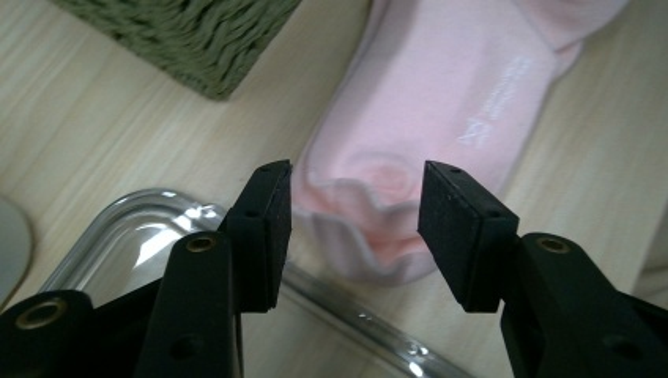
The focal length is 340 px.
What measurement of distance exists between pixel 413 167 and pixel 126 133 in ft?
0.424

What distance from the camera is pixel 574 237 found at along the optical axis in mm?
144

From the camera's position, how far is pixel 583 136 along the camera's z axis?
6.08 inches

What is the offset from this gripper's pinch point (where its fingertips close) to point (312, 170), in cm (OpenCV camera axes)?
(-1.9, -1.0, 3.1)

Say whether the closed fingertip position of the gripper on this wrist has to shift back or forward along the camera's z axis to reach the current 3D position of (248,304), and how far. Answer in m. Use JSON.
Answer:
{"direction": "back", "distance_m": 0.036}

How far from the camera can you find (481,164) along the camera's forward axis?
0.477ft

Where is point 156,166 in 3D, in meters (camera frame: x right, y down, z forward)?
(-0.079, -0.010, 0.152)

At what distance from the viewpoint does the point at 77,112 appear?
158mm

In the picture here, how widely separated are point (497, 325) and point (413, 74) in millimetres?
110

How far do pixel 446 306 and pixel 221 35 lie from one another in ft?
0.452

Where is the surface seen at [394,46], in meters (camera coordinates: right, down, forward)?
(0.028, -0.065, 0.155)

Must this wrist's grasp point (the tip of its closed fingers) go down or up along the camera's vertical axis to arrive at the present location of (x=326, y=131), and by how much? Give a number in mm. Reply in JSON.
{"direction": "up", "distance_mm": 27}

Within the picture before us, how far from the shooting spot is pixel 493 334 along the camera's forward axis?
0.135 m

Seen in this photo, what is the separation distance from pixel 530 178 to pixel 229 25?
0.140m

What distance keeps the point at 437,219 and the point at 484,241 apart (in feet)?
0.062

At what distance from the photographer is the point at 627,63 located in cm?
16.3

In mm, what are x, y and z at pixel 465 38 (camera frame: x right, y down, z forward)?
(58, -67, 151)

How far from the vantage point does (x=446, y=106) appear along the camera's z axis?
14.7 centimetres

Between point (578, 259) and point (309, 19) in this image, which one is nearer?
point (578, 259)

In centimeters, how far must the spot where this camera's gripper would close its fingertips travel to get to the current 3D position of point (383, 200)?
2.7

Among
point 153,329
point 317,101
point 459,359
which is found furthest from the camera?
point 317,101

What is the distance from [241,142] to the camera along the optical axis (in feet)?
0.505

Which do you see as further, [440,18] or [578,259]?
[440,18]

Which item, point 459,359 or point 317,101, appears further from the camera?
point 317,101

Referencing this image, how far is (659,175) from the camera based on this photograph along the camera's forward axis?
0.493 ft

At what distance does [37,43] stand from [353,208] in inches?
6.89

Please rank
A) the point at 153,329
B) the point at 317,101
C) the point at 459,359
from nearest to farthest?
the point at 153,329, the point at 459,359, the point at 317,101
